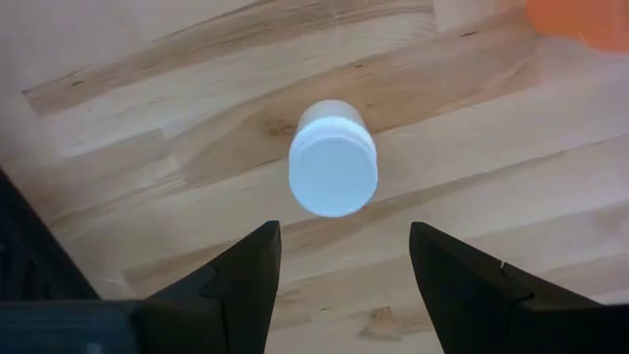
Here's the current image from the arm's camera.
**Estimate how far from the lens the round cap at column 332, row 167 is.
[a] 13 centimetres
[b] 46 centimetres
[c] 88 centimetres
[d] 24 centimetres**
[a] 13 centimetres

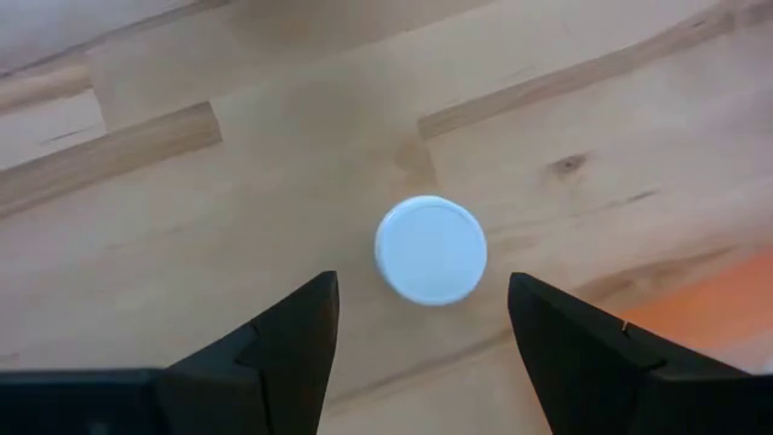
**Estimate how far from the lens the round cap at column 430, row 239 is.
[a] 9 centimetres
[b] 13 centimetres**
[b] 13 centimetres

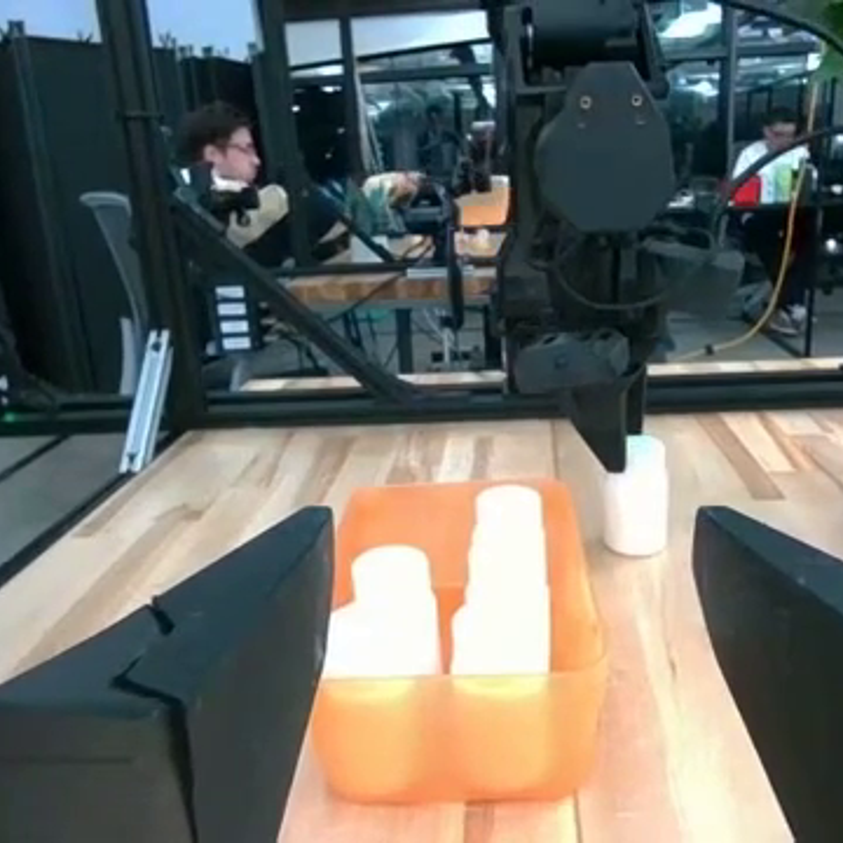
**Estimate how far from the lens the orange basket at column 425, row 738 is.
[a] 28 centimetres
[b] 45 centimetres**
[a] 28 centimetres

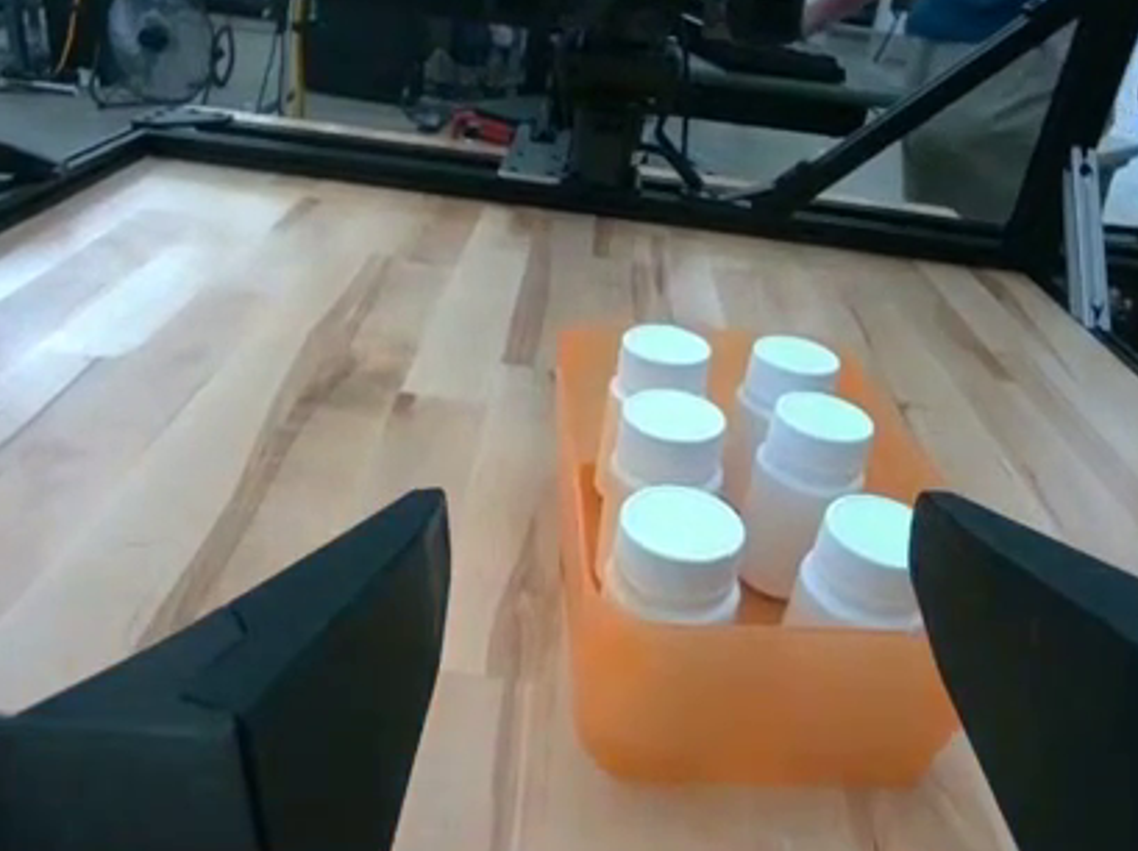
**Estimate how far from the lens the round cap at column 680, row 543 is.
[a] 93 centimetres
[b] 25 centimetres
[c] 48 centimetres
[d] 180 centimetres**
[b] 25 centimetres

